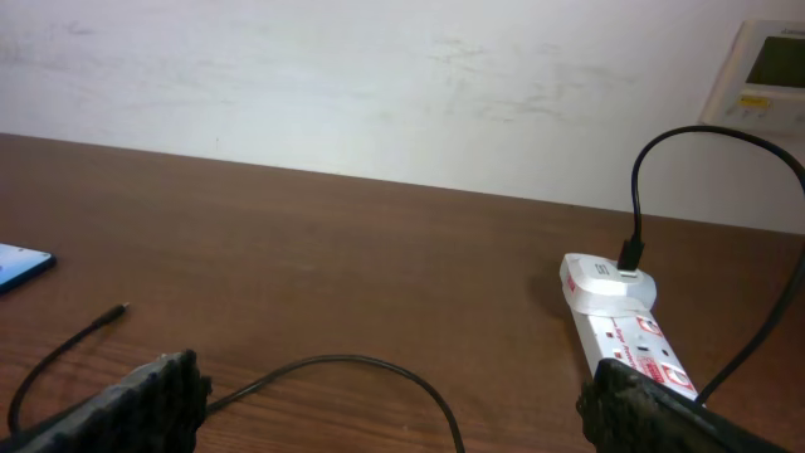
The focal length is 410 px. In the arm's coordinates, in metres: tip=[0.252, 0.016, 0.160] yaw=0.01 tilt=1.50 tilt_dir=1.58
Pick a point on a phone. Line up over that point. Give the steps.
Phone: at (23, 262)
Going straight down, the gripper lands: below the image
Offset right in the image ≈ -0.342 m
Offset up in the image ≈ 0.245 m
Image right, in the arm's axes = (cos(yaw), sin(yaw)) = (cos(0.01), sin(0.01)) = (1.000, 0.010)
Image up, in the arm's axes = (-sin(yaw), cos(yaw)) = (-0.010, 1.000)
Move = offset right × image right + offset up × image up = -0.342 × (1.000, 0.010) + 0.245 × (-0.010, 1.000) = (-0.344, 0.242) m
New position = tip + move = (0.252, 0.016) + (-0.344, 0.242) = (-0.092, 0.258) m
Length of the move = √((-0.344)² + 0.242²) = 0.421 m
Lined up to begin with (within 0.02 m)? 0.421 ≥ 0.02, so no
